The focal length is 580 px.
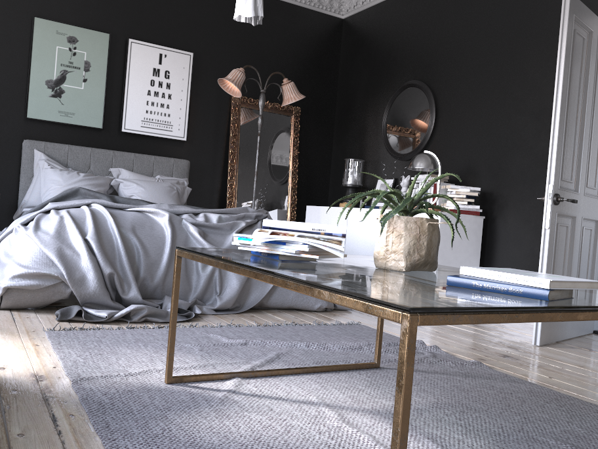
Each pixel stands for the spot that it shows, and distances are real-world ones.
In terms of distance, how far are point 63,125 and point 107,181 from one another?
0.88 m

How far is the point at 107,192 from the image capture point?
6175 millimetres

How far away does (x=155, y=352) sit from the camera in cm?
287

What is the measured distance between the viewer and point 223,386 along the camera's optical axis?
239 centimetres

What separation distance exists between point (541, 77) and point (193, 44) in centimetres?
400

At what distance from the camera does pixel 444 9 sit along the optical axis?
631 cm

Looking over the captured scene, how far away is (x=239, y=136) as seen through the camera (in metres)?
7.29

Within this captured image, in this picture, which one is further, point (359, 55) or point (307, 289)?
point (359, 55)

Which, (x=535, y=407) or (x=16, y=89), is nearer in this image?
(x=535, y=407)

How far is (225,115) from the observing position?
7.28m

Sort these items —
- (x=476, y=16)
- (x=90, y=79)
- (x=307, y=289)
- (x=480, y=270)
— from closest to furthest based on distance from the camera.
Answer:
(x=307, y=289)
(x=480, y=270)
(x=476, y=16)
(x=90, y=79)

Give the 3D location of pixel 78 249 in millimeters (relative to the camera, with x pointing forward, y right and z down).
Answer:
(3777, -1422, 159)

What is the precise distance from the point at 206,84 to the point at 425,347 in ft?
15.8

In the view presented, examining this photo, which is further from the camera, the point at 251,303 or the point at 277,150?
the point at 277,150

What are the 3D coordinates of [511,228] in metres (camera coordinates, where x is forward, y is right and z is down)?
(5.35, 1.97, 0.04)

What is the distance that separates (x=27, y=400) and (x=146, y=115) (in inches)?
200

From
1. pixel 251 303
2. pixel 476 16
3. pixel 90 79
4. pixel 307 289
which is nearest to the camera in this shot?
pixel 307 289

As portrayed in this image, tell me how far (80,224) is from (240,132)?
3635mm

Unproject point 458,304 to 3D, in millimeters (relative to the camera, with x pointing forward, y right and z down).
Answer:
(1243, 342, 171)

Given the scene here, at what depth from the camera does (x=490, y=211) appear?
5.57 m

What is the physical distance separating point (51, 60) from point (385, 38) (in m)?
3.87

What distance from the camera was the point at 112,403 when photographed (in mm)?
2092

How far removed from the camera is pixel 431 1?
652 centimetres
